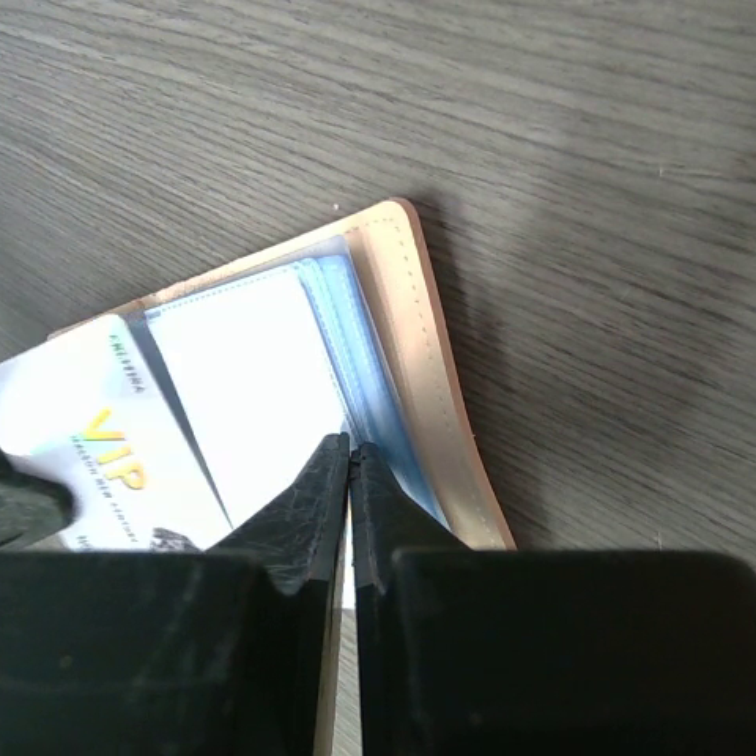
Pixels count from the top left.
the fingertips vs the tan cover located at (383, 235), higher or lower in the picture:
lower
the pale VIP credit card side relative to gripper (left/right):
left
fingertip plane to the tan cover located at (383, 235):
2.4 centimeters
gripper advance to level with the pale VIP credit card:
2.4 centimeters
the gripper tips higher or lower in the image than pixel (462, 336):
lower
